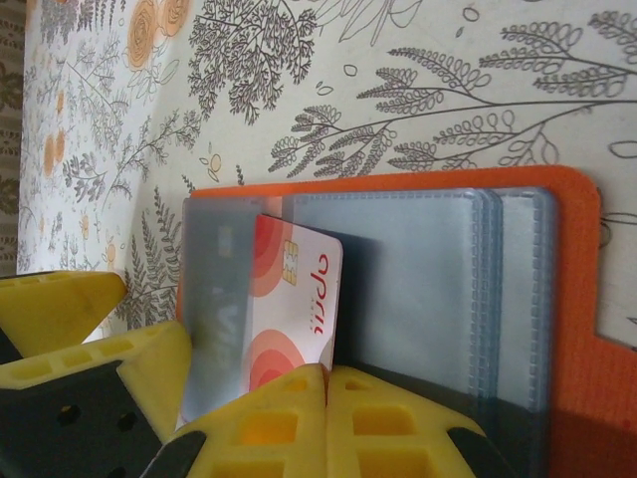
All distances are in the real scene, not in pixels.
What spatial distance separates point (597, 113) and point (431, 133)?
33mm

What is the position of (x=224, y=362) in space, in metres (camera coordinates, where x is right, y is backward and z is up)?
(-0.035, -0.138, -0.044)

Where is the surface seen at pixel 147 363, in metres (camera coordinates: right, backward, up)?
(-0.057, -0.127, -0.041)

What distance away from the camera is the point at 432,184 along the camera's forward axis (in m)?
0.09

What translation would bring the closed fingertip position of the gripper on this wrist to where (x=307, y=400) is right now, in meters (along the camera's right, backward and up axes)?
(-0.004, 0.021, 0.005)

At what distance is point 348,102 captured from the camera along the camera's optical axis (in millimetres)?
110

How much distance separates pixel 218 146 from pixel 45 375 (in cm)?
9.7

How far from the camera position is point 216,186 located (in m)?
0.16

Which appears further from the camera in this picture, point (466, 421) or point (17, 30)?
point (17, 30)

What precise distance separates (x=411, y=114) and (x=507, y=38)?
0.03 meters

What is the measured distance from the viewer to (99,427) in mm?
114

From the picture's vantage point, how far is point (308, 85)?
122 millimetres

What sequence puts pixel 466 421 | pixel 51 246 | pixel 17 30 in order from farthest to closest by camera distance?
pixel 17 30, pixel 51 246, pixel 466 421

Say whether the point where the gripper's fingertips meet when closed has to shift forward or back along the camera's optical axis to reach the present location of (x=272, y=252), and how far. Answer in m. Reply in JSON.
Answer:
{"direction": "forward", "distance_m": 0.022}

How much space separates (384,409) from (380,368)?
21mm

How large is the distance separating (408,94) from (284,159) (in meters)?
0.05

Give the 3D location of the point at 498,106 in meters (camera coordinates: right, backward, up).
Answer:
(0.037, -0.082, 0.028)

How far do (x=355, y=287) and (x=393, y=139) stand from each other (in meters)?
0.04

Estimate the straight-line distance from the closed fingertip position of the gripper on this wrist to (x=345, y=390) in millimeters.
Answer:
18

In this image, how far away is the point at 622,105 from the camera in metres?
0.07

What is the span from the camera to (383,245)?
0.294 feet

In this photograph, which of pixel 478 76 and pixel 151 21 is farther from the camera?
pixel 151 21

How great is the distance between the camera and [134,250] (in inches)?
8.42

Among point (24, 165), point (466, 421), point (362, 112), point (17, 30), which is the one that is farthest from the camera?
point (17, 30)

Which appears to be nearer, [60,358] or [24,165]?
[60,358]

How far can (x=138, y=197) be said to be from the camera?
212mm

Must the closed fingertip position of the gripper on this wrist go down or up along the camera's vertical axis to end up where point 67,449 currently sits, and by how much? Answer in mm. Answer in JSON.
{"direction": "down", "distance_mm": 24}
